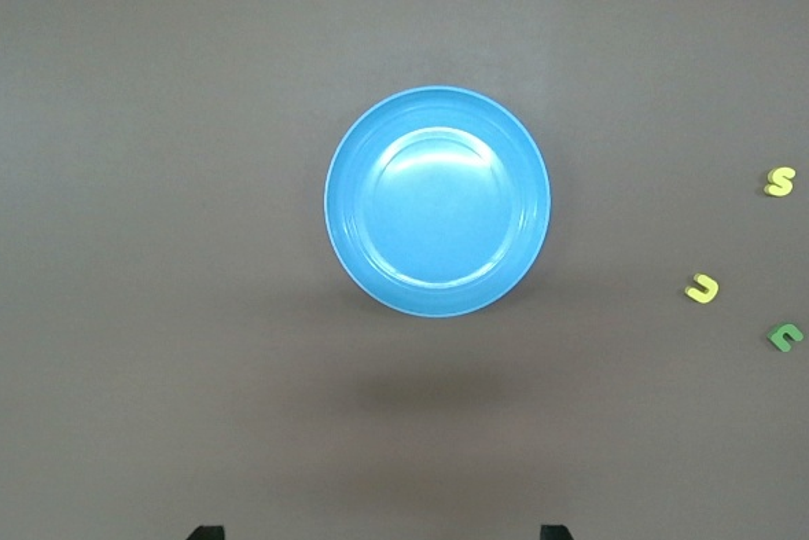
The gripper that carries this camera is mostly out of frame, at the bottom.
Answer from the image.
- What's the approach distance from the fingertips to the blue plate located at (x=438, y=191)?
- 0.334 m
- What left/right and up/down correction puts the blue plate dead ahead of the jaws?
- right by 0.029 m and up by 0.164 m
